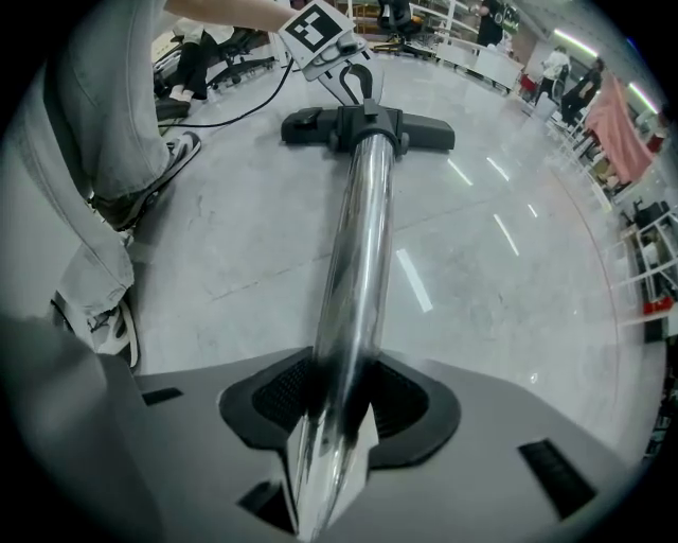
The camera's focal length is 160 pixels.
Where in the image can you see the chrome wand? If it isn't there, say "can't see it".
(360, 245)
